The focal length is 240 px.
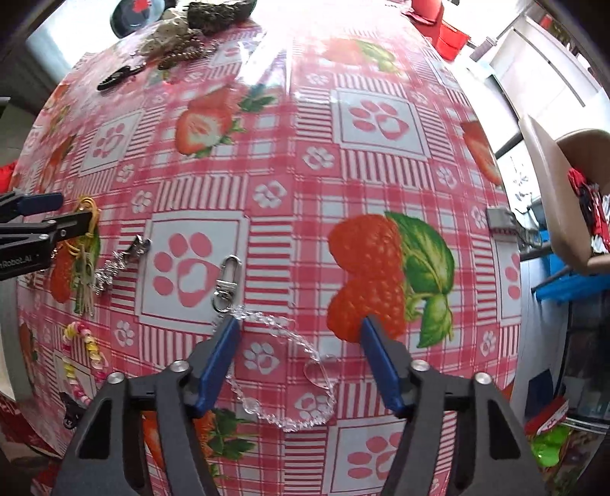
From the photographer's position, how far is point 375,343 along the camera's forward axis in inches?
3.65

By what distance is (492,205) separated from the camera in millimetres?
142

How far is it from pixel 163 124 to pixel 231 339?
0.18 metres

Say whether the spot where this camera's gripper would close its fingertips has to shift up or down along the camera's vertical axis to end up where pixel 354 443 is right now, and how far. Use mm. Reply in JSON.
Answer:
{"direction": "down", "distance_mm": 77}

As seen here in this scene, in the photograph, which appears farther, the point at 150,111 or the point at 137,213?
the point at 150,111

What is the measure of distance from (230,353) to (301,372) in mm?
43

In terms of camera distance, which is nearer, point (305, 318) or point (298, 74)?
point (305, 318)

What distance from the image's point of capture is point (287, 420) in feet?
0.37

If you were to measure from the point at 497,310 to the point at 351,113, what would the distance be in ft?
0.61

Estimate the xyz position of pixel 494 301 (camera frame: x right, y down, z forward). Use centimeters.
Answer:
(14.4, 3.0, 12.7)

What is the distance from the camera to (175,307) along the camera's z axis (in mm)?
125

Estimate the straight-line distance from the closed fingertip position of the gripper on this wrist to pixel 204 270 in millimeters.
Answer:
64

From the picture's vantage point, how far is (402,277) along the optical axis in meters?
0.13

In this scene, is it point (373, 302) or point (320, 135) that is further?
point (320, 135)

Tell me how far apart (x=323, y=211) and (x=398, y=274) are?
58mm

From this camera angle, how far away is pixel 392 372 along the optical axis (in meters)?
0.07

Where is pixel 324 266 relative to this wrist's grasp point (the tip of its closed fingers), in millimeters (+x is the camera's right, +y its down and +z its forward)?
(13, -33, 1)

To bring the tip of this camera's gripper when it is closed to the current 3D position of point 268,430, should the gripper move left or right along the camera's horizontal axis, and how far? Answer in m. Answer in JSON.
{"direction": "left", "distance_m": 0.019}

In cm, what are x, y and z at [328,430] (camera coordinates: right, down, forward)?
(1.8, 10.1, 11.2)

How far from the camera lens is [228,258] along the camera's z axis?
0.13 metres

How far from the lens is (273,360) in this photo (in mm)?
120

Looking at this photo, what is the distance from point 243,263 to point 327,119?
12.1 cm

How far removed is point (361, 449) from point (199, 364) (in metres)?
0.12

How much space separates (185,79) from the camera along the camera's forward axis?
6.66 inches

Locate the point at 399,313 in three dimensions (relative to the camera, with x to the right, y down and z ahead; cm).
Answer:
(5.8, 3.1, 12.5)
